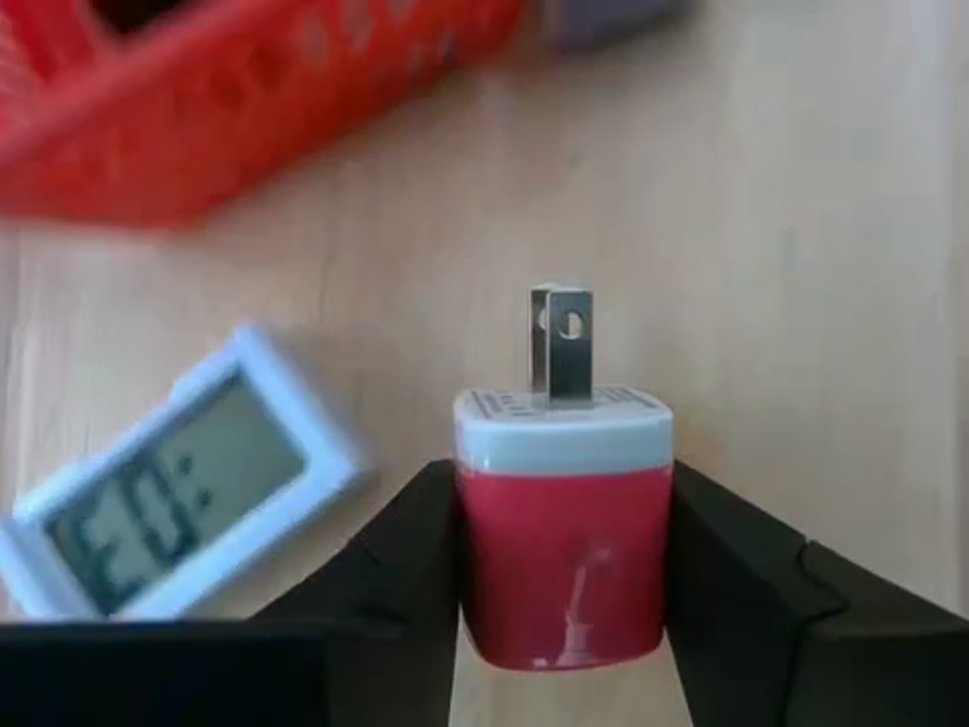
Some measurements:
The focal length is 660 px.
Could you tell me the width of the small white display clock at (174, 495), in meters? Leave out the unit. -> 0.032
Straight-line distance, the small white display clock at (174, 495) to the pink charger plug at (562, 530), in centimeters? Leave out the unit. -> 7.2
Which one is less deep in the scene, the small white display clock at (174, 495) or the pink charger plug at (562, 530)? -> pink charger plug
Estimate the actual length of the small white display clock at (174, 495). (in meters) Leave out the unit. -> 0.062
